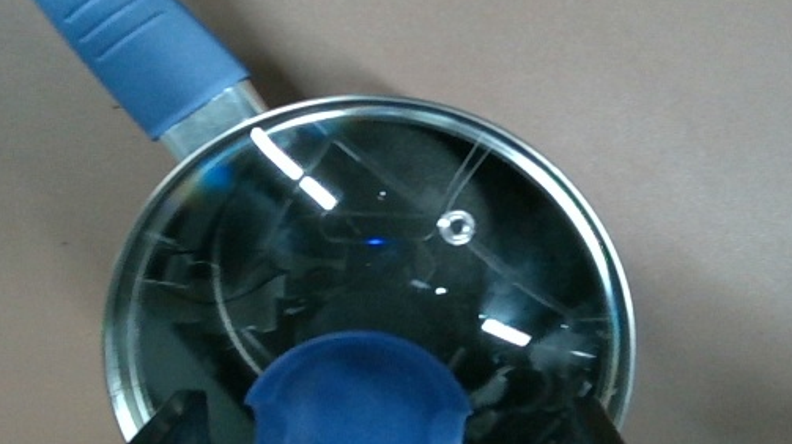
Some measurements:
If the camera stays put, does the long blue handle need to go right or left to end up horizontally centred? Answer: right
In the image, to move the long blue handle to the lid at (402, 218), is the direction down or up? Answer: down
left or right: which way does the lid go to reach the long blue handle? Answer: left
